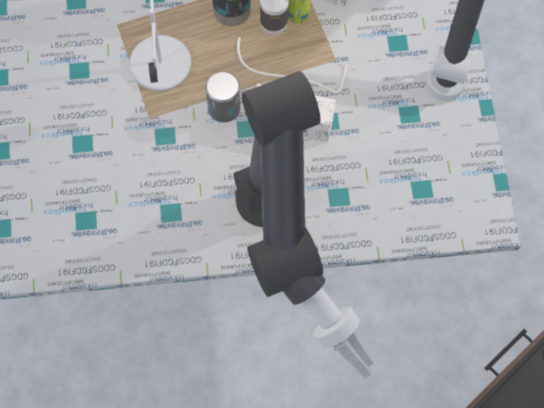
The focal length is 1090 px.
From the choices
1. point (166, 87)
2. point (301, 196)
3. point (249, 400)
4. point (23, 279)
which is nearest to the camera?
point (301, 196)

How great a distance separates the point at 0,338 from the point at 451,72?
4.880 feet

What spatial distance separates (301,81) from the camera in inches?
70.83

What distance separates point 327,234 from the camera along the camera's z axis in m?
2.359

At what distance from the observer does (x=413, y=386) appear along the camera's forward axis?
9.896 feet

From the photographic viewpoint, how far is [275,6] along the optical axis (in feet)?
7.992

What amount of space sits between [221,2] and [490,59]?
1.228 m

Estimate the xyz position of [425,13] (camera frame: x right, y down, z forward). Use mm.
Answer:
(359, -447, 2562)

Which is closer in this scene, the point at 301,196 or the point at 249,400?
the point at 301,196

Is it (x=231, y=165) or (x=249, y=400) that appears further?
(x=249, y=400)

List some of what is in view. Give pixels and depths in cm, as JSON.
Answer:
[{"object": "can", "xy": [223, 97], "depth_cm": 235.2}]

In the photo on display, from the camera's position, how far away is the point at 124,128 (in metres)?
2.445

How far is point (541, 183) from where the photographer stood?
3242 millimetres

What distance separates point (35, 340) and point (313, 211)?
107.3 centimetres

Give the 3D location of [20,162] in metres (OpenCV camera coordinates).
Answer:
(-0.554, -0.091, 2.413)

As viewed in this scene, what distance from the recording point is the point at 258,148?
6.479ft

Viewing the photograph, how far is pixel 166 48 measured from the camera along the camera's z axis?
8.211 feet

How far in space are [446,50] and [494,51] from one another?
1.092 meters
